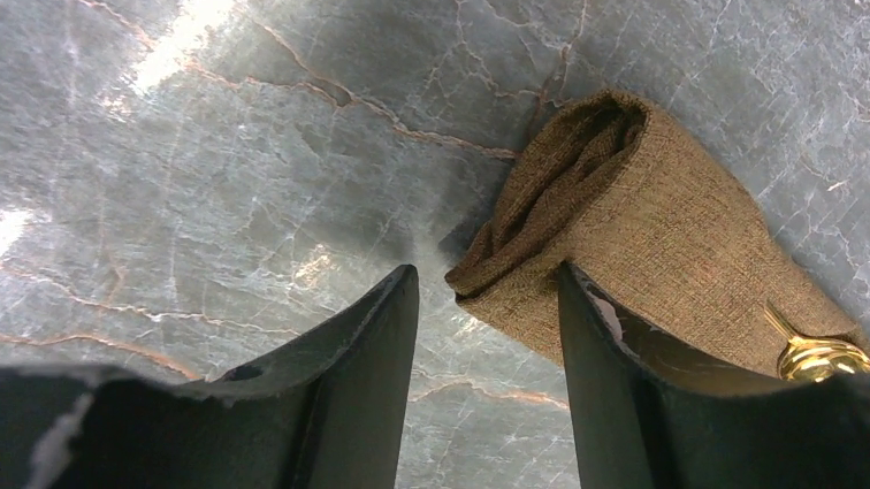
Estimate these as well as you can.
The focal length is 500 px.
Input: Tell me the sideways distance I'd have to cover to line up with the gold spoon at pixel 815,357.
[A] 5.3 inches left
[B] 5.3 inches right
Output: B
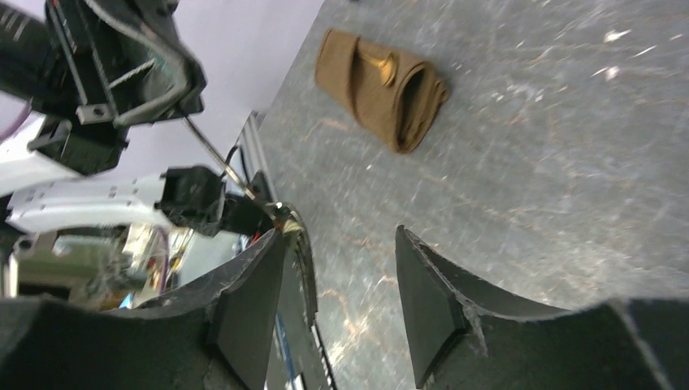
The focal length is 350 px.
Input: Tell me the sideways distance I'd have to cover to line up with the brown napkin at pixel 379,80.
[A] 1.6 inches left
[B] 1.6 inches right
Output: B
